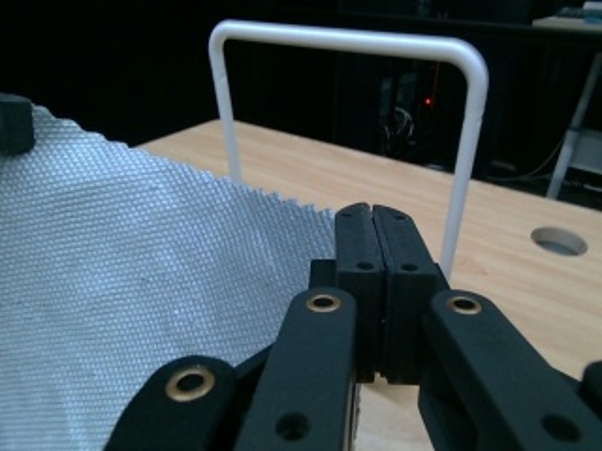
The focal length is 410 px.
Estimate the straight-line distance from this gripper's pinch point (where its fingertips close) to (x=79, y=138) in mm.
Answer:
160

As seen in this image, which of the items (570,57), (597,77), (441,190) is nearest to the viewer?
(441,190)

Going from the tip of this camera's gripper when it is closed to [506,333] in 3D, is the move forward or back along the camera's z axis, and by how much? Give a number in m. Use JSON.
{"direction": "back", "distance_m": 0.049}

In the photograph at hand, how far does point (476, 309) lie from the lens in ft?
0.228

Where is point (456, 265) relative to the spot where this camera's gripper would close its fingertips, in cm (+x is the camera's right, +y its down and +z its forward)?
(11.5, 2.8, 23.1)

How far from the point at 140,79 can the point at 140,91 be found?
1.24 inches

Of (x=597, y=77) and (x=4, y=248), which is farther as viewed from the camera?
(x=597, y=77)

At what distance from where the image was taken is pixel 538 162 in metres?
1.778

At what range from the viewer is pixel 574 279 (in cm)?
32.1

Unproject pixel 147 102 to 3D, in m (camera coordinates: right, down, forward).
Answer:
(-0.453, -0.368, 1.258)

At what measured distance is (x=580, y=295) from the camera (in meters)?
0.303

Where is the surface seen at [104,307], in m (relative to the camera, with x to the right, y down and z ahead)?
(-0.087, 0.036, 0.189)

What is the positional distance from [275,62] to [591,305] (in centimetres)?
140.9

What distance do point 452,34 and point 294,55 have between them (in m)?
0.732

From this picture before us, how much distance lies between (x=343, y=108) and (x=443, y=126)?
0.627 meters

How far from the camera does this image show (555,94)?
64.44 inches

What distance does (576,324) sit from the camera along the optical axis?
0.279 meters

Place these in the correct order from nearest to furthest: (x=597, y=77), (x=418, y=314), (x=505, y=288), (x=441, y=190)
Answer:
(x=418, y=314) → (x=505, y=288) → (x=441, y=190) → (x=597, y=77)

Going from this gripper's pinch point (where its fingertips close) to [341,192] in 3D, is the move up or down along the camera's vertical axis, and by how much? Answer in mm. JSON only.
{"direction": "up", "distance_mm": 44}

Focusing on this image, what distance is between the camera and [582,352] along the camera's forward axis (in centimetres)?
25.7

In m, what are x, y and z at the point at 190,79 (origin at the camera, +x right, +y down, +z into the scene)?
(-0.351, -0.470, 1.347)

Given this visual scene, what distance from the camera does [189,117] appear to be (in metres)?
1.383

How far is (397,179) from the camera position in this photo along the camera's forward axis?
0.490 meters

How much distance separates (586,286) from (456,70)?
5.703 ft

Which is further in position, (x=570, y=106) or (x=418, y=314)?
(x=570, y=106)

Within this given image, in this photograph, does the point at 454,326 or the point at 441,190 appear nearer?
the point at 454,326
